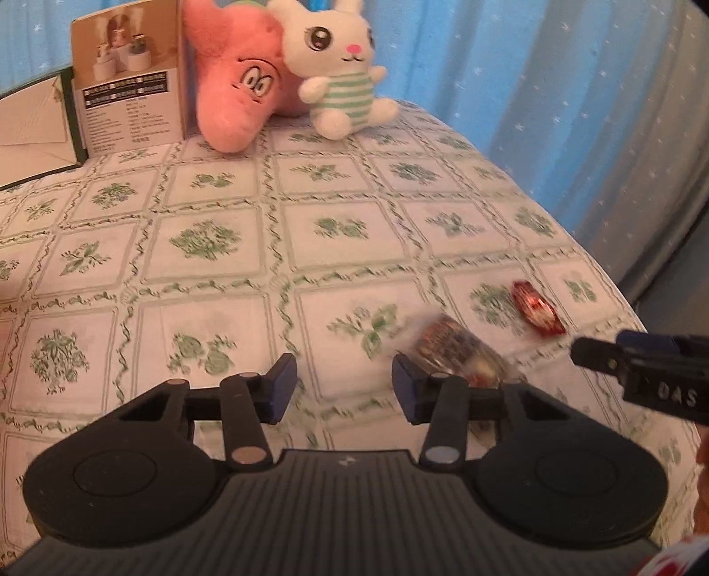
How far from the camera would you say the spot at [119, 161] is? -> I'd estimate 29.2 centimeters.
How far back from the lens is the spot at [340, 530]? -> Approximately 4.1 centimeters.
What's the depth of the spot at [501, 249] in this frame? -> It's 25.9 centimeters away.
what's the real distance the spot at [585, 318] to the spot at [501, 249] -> Close to 9.6 centimeters.
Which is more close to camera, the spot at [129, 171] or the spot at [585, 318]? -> That would be the spot at [585, 318].
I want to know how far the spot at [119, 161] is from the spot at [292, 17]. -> Estimated: 24.9 centimeters.
